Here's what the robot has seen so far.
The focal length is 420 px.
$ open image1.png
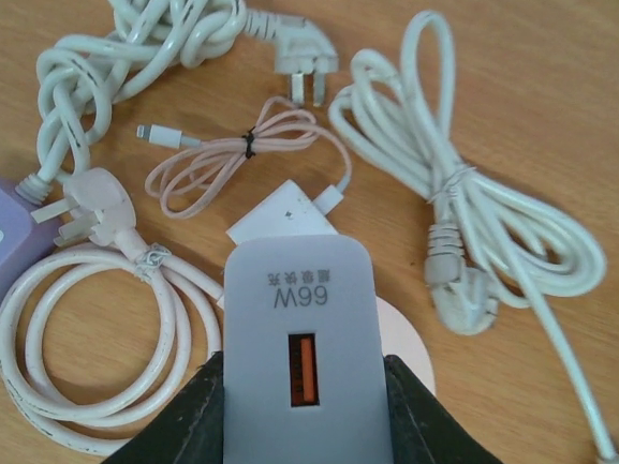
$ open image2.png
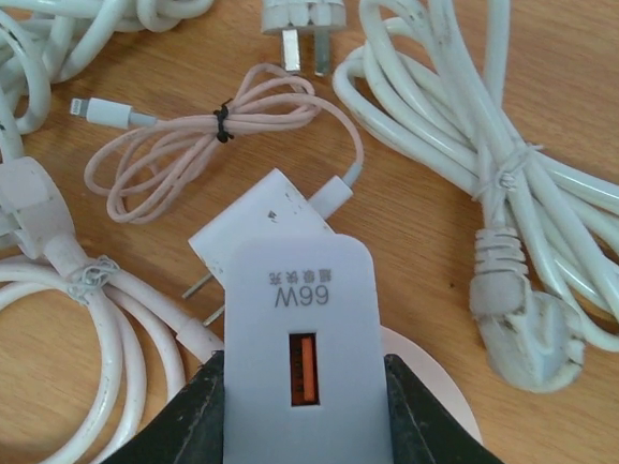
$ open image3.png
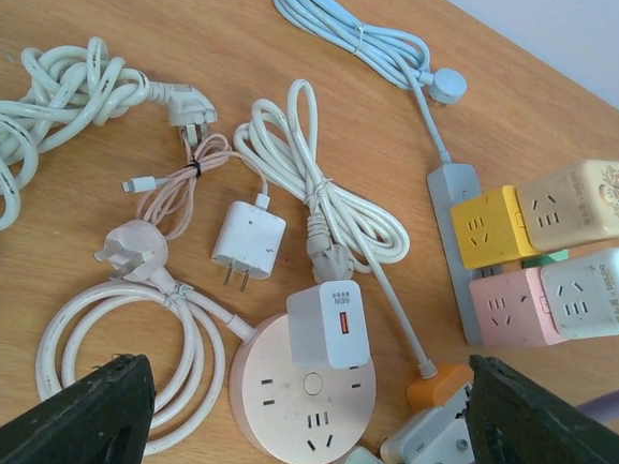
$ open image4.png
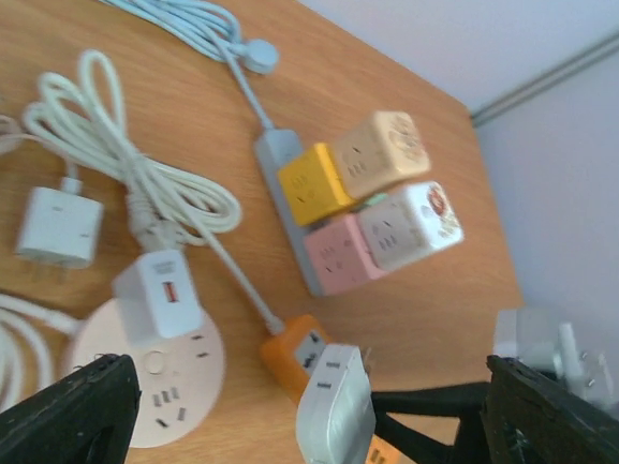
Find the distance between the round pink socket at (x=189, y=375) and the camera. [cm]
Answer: 28.3
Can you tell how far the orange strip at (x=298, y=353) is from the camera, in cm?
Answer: 34.5
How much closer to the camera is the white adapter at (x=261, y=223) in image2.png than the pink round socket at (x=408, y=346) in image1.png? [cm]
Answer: 5.3
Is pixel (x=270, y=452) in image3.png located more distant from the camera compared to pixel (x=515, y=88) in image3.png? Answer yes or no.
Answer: No.
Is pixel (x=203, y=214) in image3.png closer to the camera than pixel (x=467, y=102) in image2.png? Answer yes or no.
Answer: No.
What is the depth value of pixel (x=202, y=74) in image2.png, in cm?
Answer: 18.6
